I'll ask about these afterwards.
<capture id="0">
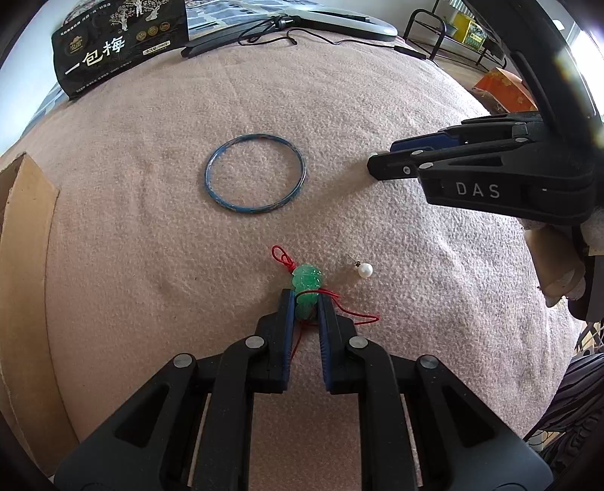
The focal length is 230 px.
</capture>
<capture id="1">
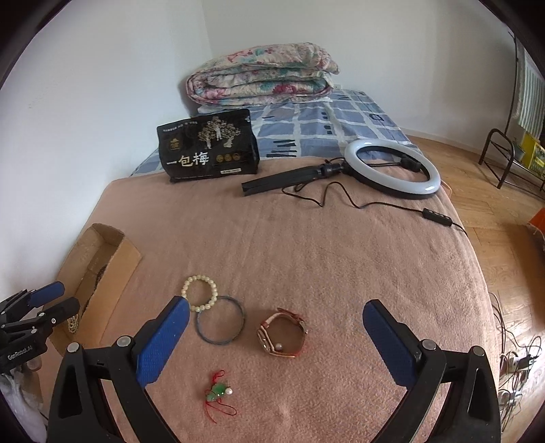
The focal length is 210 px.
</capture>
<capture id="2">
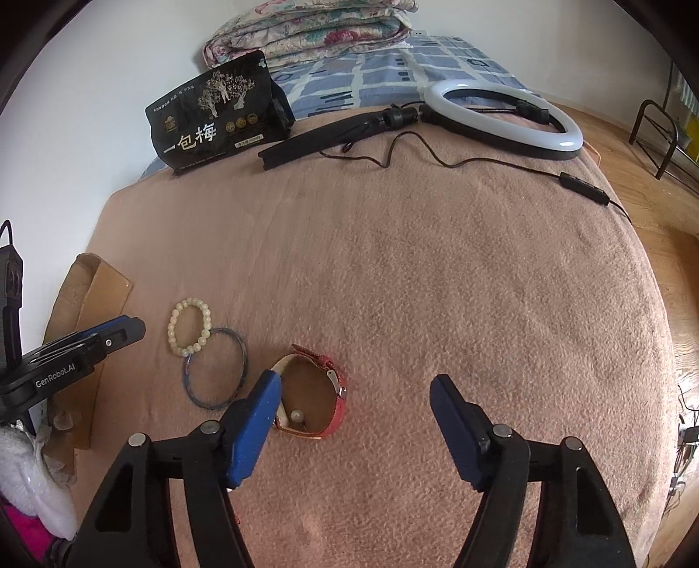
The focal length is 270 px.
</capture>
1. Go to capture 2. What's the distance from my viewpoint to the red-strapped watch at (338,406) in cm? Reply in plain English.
Along the camera's viewing axis, the red-strapped watch at (338,406) is 15.6 centimetres out.
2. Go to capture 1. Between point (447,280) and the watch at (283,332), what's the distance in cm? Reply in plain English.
The direct distance between point (447,280) and the watch at (283,332) works out to 26.6 centimetres.
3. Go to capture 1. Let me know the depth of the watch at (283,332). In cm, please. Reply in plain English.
In camera coordinates, the watch at (283,332) has a depth of 24.1 centimetres.
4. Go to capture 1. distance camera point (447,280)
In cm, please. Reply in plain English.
The camera's distance to point (447,280) comes out to 24.2 centimetres.
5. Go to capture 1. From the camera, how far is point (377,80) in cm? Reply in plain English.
The scene depth at point (377,80) is 100.7 centimetres.
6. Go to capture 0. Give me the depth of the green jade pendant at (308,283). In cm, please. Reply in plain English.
Looking through the camera, the green jade pendant at (308,283) is about 12.1 centimetres away.
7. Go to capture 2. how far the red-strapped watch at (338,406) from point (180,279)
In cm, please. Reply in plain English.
The vector from the red-strapped watch at (338,406) to point (180,279) has a length of 22.3 centimetres.
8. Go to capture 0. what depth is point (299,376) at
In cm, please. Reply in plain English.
The camera's distance to point (299,376) comes out to 10.6 centimetres.
